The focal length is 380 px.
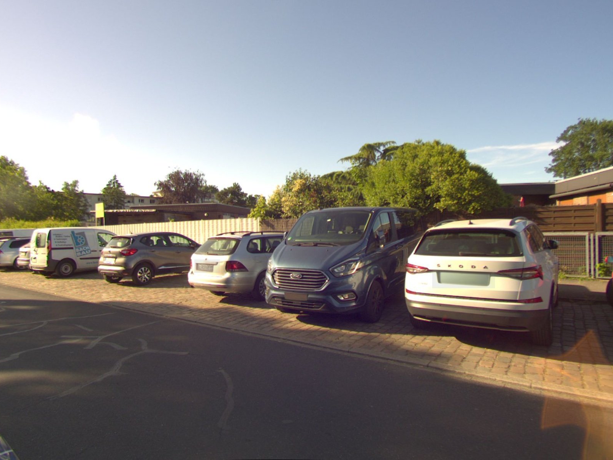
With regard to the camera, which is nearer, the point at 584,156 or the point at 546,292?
the point at 546,292

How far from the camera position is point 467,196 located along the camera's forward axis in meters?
11.0

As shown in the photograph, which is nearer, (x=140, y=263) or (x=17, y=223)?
(x=140, y=263)

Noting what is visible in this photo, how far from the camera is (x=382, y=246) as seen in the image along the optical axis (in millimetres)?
6634

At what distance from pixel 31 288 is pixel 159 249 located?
391cm

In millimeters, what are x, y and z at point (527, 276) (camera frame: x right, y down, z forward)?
(2546, 518, 4628)

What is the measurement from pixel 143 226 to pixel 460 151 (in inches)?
651

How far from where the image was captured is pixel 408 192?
1202 centimetres

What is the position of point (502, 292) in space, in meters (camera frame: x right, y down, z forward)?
(2.30, 0.71, 4.70)

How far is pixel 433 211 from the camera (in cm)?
1195

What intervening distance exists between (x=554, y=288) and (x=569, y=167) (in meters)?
70.0

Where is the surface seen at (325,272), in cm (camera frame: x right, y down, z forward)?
(28, 63, 594)

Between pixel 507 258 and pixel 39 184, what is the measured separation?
186ft

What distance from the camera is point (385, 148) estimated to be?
20580 millimetres

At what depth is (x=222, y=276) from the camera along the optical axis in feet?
25.6

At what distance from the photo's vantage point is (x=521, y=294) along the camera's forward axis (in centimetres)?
467

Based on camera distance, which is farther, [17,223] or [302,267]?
[17,223]

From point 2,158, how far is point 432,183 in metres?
92.4

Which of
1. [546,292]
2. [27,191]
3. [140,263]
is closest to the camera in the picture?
[546,292]

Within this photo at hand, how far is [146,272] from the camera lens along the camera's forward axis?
36.5 feet

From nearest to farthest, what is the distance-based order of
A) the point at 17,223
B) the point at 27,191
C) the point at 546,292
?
the point at 546,292, the point at 17,223, the point at 27,191

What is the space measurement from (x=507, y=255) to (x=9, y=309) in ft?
29.6

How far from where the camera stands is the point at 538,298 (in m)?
4.66
